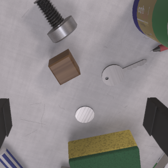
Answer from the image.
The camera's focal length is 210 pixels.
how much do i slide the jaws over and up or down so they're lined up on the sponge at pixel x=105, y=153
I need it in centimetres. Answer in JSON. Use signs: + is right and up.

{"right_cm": 4.1, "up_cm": -10.0}

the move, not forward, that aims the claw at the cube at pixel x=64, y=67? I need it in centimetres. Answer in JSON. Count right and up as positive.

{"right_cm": -0.9, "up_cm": 0.9}

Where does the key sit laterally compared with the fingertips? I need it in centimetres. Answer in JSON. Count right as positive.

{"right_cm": 5.4}

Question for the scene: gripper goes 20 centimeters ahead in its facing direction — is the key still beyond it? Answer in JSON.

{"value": false}

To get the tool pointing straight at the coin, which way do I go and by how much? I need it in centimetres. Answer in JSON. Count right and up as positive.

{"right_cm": 1.8, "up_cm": -6.3}

